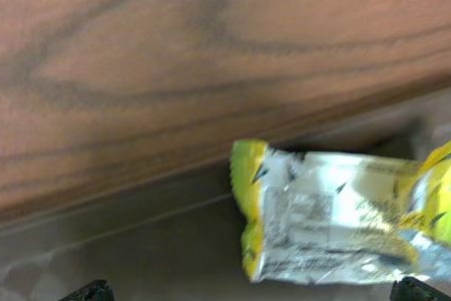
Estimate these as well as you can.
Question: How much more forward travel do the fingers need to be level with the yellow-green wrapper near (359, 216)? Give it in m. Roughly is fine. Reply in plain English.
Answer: Depth-wise, along the approach, the yellow-green wrapper near (359, 216) lies in front of the fingers by 0.04 metres.

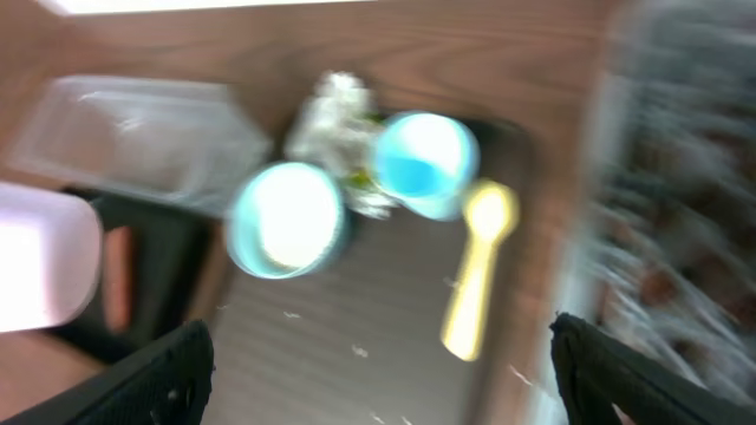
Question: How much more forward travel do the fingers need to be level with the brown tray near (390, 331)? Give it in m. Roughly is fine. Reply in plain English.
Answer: Depth-wise, along the approach, the brown tray near (390, 331) lies in front of the fingers by 0.20 metres.

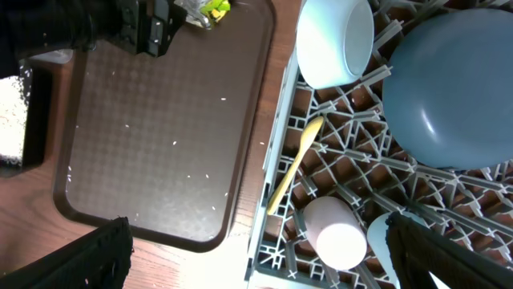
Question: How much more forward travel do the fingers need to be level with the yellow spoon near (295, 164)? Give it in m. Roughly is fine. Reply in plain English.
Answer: Depth-wise, along the approach, the yellow spoon near (295, 164) lies in front of the fingers by 0.26 metres.

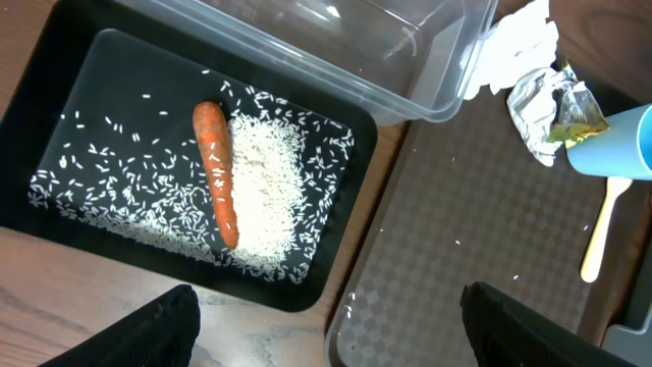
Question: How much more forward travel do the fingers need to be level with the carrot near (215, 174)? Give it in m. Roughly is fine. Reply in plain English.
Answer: Depth-wise, along the approach, the carrot near (215, 174) lies in front of the fingers by 0.18 metres.

